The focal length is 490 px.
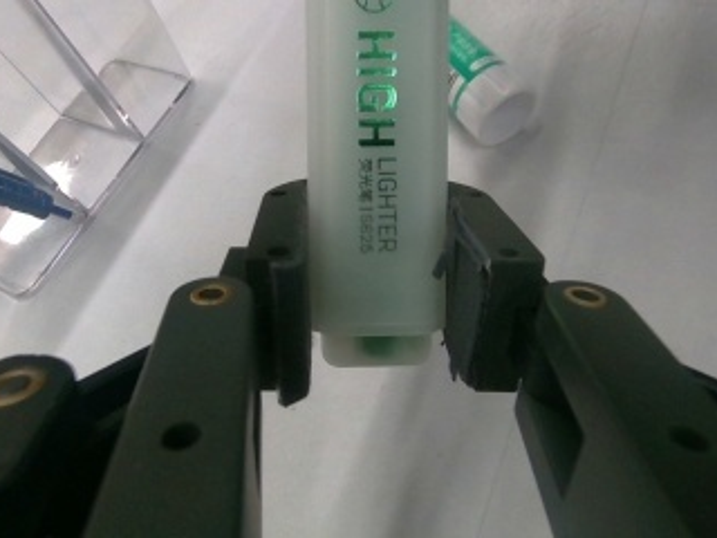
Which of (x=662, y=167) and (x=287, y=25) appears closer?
(x=662, y=167)

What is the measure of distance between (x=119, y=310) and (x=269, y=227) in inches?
4.57

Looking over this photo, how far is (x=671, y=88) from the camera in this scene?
185mm

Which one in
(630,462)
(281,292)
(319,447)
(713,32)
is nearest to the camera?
(630,462)

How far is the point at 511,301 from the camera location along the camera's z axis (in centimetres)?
8.2

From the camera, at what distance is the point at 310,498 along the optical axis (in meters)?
0.14

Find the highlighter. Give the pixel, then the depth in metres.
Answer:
(379,169), 0.094 metres

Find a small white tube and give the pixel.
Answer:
(485, 86)

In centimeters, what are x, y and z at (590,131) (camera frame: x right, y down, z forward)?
(8.5, -5.1, 18.2)

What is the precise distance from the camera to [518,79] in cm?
16.7

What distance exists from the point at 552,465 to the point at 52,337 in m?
0.18

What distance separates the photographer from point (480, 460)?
0.451 feet

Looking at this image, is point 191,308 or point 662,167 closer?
point 191,308

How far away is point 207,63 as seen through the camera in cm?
23.3

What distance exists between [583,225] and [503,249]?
0.323 feet

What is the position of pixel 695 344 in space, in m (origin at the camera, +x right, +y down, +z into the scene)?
(0.097, 0.022, 0.143)

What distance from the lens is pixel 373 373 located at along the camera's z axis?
153 millimetres

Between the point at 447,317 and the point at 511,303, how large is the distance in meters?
0.02

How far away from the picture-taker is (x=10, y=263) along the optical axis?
0.18 metres
